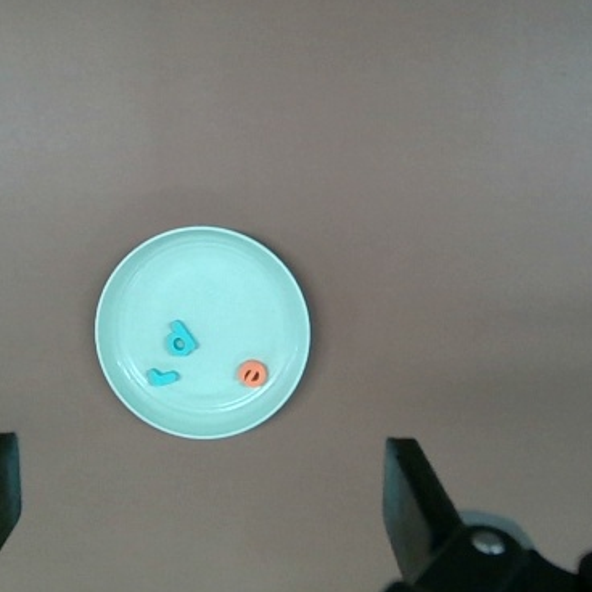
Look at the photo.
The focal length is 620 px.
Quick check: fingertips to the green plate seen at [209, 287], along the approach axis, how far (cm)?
42.2 cm.
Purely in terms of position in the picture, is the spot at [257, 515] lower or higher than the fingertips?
Lower.
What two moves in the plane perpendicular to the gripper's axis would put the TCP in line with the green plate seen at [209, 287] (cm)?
Left: 2.2 cm, down: 4.8 cm.
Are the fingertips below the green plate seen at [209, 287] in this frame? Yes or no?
Yes.
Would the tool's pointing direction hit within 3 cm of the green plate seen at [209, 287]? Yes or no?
No.
